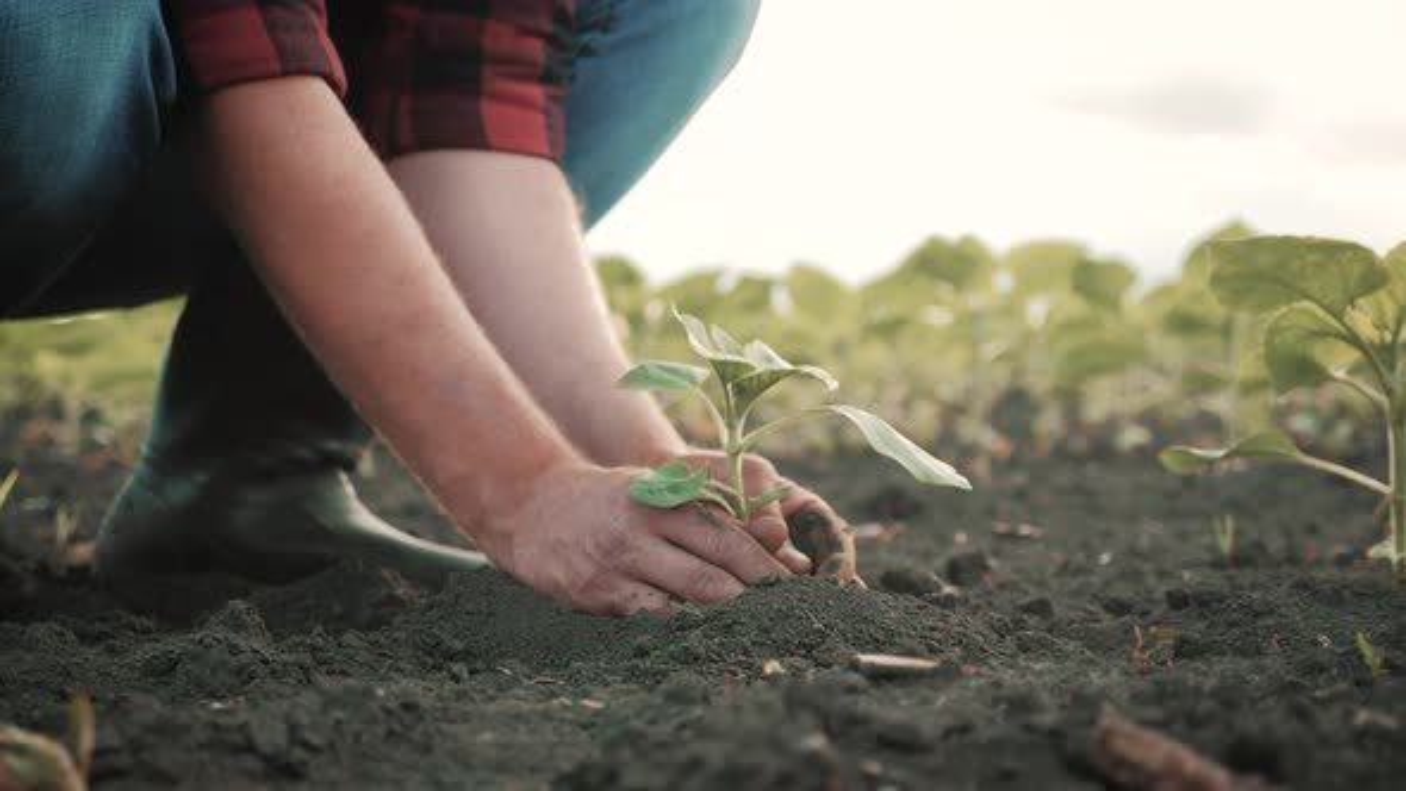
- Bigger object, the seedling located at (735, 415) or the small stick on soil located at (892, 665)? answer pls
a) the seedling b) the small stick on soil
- a
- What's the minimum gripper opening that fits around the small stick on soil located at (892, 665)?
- 1.0 centimeters
